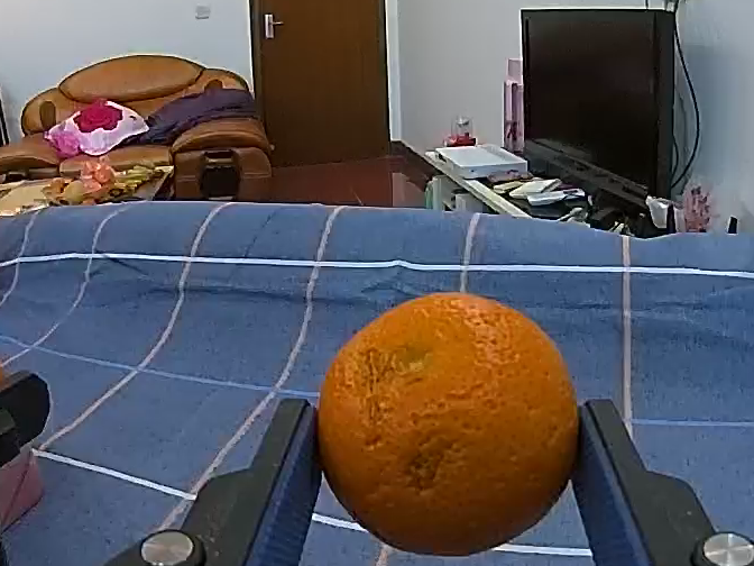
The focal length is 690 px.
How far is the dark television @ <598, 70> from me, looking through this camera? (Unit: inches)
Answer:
68.5
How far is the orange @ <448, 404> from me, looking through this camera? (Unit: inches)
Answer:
4.0
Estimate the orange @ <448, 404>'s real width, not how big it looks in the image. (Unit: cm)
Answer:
4.2
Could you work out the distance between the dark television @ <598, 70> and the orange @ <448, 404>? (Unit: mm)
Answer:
1752
